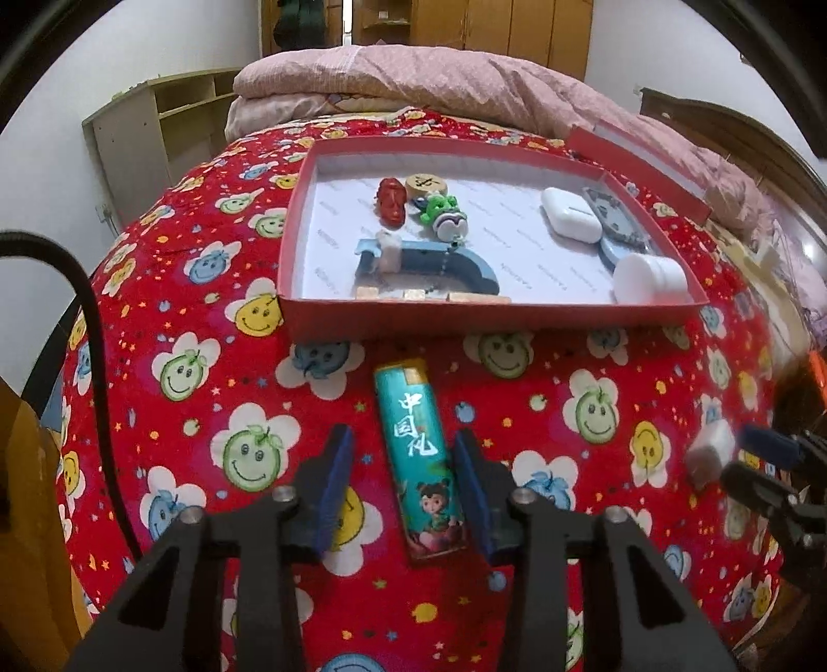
Which way along the image's horizontal axis does the teal lighter need to go to meet the white case located at (569, 215)? Reply with left or right.
right
Estimate the width of the teal lighter: is it below 0.011m?
No
With the white jar as the fixed target, is the teal lighter moved down or up in the image?
up
Toward the shallow red box located at (465, 316): must the white jar shift left or right in the frame?
left
The teal lighter stays put; to reach it, must the white case located at (569, 215) move farther from the camera or closer to it?
closer
To get the white case located at (569, 215) onto the shallow red box located at (465, 316), is the required image direction down or up?
down
